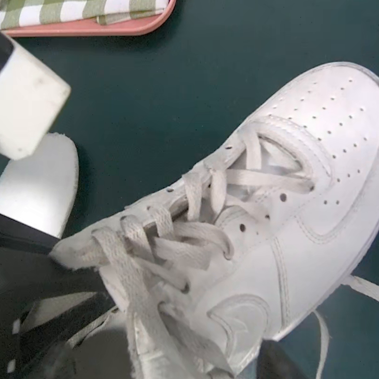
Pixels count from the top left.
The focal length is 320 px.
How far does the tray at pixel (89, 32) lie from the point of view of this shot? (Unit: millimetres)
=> It's roughly 284 millimetres from the lens.
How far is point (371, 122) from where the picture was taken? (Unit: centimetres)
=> 18.9 centimetres.
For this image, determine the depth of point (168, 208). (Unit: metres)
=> I'd estimate 0.147 metres.
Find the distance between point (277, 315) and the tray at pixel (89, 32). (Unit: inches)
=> They're about 10.4 inches apart.
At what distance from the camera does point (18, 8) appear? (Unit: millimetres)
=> Approximately 309 millimetres.
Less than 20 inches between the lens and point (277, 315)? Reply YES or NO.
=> YES
